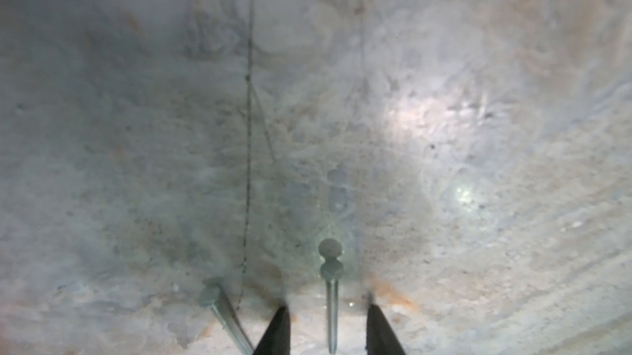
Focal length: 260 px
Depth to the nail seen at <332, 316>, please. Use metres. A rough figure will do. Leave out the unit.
0.10
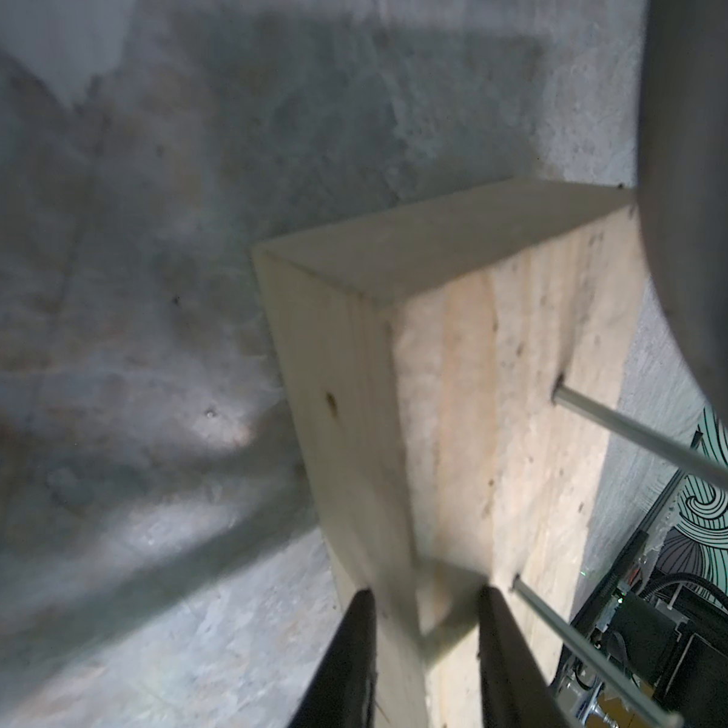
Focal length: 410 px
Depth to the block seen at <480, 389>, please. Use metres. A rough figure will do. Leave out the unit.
0.07
